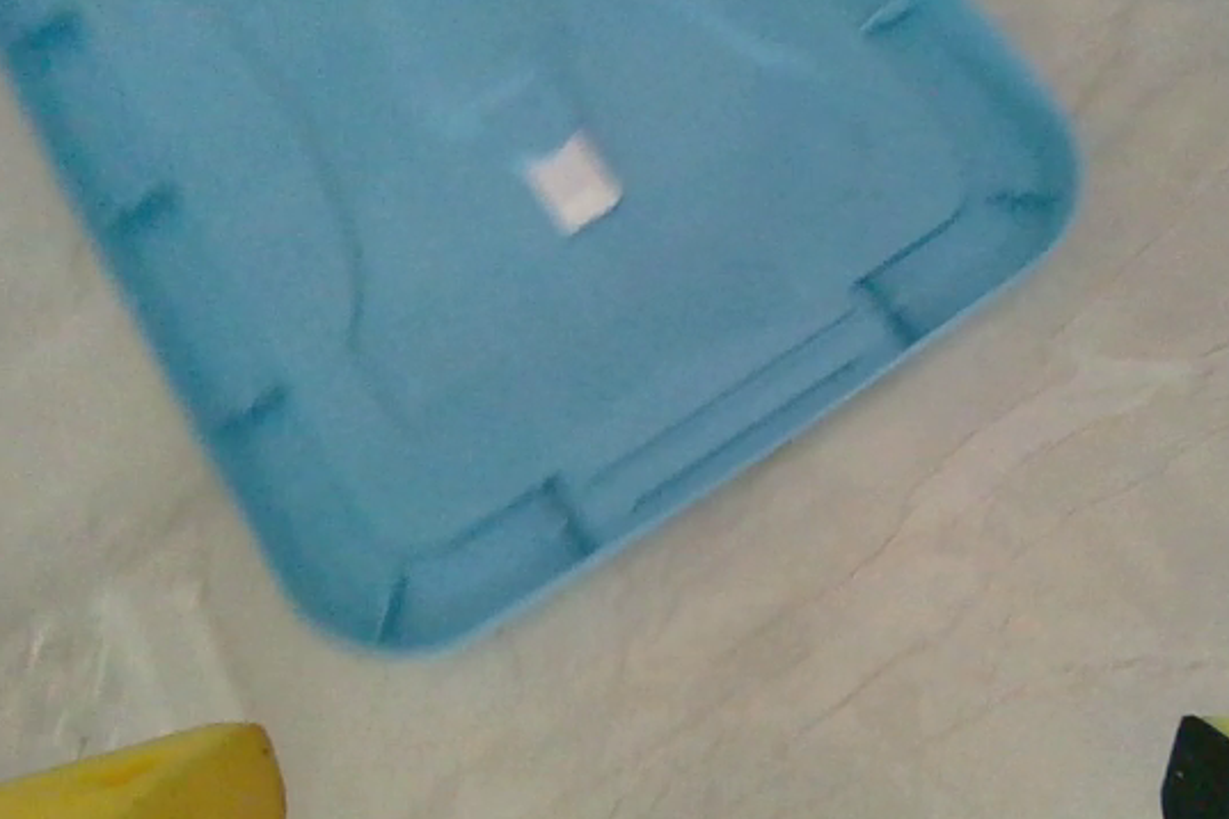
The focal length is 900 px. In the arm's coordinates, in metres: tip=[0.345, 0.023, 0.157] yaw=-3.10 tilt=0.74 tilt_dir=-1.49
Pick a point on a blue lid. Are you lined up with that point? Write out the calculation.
Blue lid: at (506, 197)
Going straight down, the gripper lands at: (741, 720)
Gap right in the image: about -0.066 m
Gap up in the image: about 0.146 m
Image right, in the arm's axes = (cos(yaw), sin(yaw)) = (cos(-3.10), sin(-3.10)) = (-0.999, -0.042)
Image up, in the arm's axes = (-sin(yaw), cos(yaw)) = (0.042, -0.999)
Move = gap right * image right + gap up * image up = -0.066 * (-0.999, -0.042) + 0.146 * (0.042, -0.999) = (0.072, -0.143) m
Goal = tip + move = (0.345, 0.023) + (0.072, -0.143) = (0.417, -0.120) m
Distance to move = sqrt(0.072^2 + (-0.143)^2) = 0.160 m
Lined up (within 0.02 m)? 0.160 >= 0.02, so no
